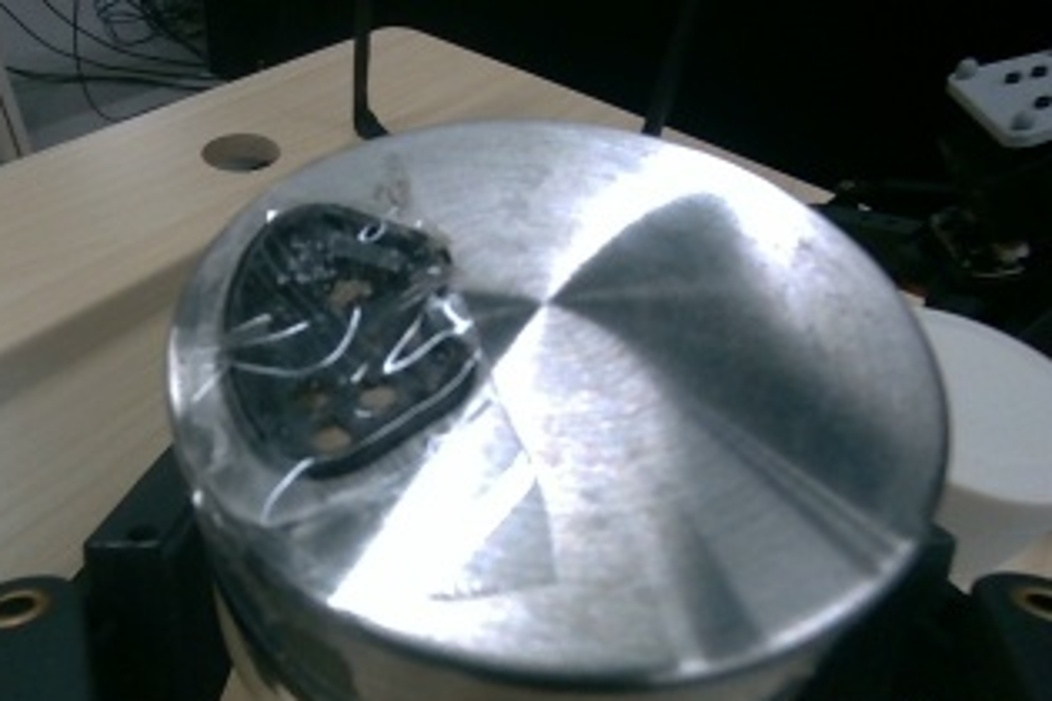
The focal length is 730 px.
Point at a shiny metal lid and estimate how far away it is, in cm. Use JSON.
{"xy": [582, 415], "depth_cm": 6.6}
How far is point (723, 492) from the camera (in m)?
0.062
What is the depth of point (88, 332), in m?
0.352
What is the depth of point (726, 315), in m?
0.072
